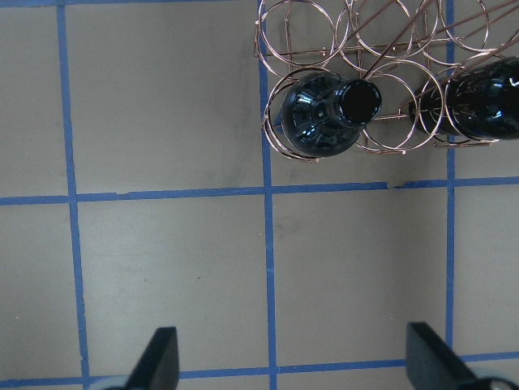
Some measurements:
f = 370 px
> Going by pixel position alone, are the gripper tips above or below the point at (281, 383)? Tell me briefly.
In the shot, the gripper tips are above the point at (281, 383).
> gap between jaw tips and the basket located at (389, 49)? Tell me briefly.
Approximately 16.3 inches.
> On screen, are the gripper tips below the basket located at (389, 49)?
Yes.
